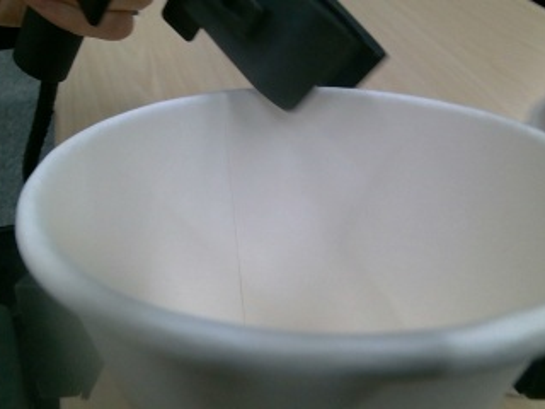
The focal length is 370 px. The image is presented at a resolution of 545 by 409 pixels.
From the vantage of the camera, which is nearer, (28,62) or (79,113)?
(28,62)

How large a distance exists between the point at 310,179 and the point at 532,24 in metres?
0.518

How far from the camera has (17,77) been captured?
136.4 centimetres

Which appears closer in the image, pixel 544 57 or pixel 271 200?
pixel 271 200

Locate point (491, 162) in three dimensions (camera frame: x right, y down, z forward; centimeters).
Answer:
(4.9, -0.9, 8.6)

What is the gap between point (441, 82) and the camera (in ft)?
1.150

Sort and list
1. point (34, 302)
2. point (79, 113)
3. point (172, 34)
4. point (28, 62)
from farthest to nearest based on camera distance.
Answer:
point (172, 34), point (79, 113), point (28, 62), point (34, 302)

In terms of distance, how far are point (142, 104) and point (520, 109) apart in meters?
0.324

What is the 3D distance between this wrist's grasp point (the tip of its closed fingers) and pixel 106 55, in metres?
0.290

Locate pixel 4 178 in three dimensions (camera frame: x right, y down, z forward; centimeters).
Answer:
(-79.7, -7.8, 105.2)

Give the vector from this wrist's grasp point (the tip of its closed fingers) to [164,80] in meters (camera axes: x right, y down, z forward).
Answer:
(-0.093, -0.109, 0.191)

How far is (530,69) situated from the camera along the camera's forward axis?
38.9 cm

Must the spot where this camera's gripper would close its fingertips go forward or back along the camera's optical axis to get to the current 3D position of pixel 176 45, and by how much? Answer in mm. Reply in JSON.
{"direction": "forward", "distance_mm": 229}

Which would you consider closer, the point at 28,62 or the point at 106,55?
the point at 28,62

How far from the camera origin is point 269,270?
0.105 m

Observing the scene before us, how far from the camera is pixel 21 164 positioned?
42.98 inches

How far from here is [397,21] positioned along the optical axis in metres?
0.426

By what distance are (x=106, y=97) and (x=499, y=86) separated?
35.3 cm

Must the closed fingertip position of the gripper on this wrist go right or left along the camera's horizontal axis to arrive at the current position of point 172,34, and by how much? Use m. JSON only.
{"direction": "left", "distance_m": 0.100}

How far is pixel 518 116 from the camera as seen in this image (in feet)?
1.078

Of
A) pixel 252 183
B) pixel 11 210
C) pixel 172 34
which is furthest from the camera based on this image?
pixel 11 210

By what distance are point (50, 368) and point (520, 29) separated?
56.1 cm

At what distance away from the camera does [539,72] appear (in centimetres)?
38.6

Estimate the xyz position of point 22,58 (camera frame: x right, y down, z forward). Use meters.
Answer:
(-0.109, -0.063, 0.154)

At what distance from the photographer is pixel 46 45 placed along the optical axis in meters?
0.149
